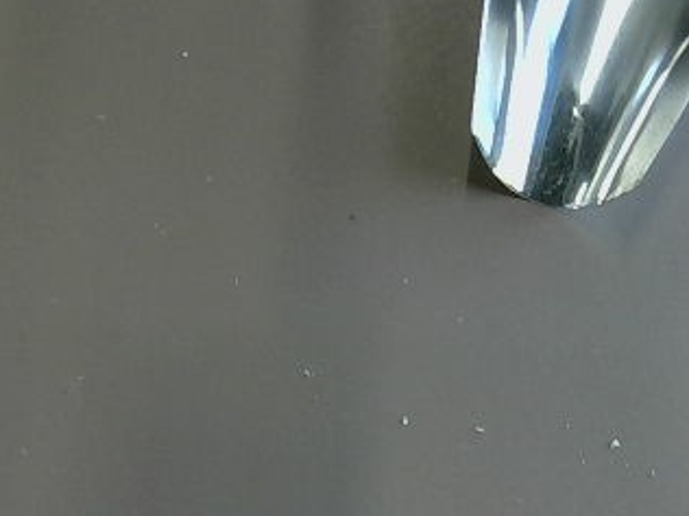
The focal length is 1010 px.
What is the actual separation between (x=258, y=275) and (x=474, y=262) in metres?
0.087

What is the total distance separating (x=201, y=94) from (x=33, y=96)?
7.0cm

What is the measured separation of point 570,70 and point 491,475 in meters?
0.160

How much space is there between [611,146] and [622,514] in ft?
0.466

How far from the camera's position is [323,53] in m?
0.423

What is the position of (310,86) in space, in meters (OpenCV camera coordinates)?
(-0.014, -0.071, 0.420)

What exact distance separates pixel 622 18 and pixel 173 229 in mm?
197

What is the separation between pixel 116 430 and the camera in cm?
40.1

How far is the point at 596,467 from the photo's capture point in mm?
382

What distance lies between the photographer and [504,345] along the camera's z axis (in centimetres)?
39.4

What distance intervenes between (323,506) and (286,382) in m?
0.051

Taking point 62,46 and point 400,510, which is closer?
point 400,510

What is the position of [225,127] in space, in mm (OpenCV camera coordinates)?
(-49, -54, 420)

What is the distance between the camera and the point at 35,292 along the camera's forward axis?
41.4cm

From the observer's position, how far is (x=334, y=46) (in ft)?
1.387

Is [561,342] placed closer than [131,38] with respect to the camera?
Yes

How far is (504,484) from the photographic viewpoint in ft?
1.261

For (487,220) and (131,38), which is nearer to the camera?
(487,220)

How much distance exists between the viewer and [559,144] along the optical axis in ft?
1.276

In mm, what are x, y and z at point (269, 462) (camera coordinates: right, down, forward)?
(-29, 81, 394)

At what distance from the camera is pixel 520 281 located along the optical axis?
0.398 meters
